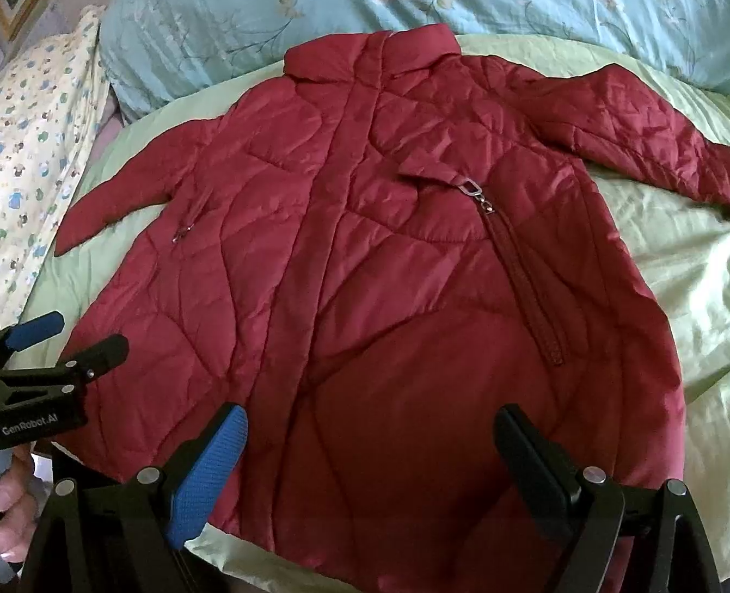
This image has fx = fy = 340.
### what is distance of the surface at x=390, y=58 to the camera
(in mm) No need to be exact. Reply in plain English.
Relative to the camera, the surface at x=390, y=58 sits at a depth of 370 mm.

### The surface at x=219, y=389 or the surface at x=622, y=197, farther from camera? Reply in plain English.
As for the surface at x=219, y=389 and the surface at x=622, y=197, the farther away is the surface at x=622, y=197.

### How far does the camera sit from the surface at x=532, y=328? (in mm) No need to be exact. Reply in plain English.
The distance from the camera to the surface at x=532, y=328 is 178 mm.

